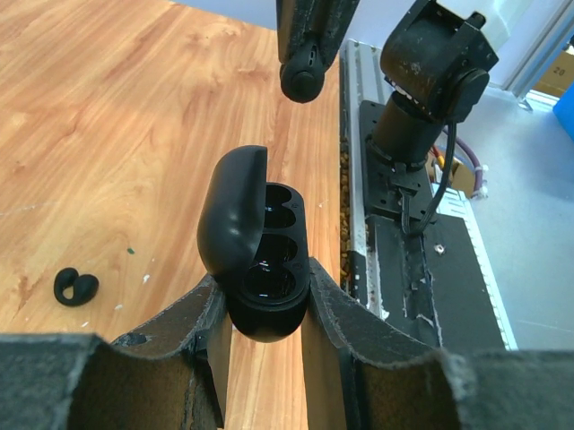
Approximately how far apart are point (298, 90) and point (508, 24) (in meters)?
0.27

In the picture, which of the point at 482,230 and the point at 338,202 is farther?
the point at 482,230

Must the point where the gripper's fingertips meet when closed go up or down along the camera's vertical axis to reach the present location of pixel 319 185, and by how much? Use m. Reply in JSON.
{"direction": "up", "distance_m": 0.046}

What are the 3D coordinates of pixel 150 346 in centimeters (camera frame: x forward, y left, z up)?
(6.8, 2.5, -2.4)

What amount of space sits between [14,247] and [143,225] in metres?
0.08

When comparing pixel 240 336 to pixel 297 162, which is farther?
pixel 297 162

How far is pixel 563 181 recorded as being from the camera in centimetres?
49.5

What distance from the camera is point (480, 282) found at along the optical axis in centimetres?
33.1

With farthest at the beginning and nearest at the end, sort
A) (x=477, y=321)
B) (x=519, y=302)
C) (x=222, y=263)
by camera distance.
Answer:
(x=519, y=302)
(x=477, y=321)
(x=222, y=263)

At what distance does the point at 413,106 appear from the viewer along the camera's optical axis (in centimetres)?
37.8

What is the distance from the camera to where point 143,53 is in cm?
45.6

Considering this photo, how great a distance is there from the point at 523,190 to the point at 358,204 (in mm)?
228

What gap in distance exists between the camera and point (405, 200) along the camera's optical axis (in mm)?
369

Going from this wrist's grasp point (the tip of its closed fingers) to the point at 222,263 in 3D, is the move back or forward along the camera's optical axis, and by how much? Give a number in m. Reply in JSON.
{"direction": "back", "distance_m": 0.050}

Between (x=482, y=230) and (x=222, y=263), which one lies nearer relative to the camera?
(x=222, y=263)

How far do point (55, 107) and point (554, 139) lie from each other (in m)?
0.65

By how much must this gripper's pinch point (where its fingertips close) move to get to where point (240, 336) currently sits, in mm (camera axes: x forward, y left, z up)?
(97, 23, -59)

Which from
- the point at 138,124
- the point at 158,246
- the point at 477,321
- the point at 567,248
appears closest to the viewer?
the point at 158,246

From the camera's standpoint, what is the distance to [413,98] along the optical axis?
0.35 meters

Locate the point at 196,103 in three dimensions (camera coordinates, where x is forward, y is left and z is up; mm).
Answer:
(412, 97, 119)

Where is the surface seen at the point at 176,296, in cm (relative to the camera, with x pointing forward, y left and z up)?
(25.3, 7.3, -5.4)

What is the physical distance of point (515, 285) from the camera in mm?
343

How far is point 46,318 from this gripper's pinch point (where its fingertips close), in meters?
0.16

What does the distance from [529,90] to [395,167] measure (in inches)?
17.79

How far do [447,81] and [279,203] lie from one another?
24.9 centimetres

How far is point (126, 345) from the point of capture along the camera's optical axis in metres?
0.07

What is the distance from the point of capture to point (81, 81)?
0.39 m
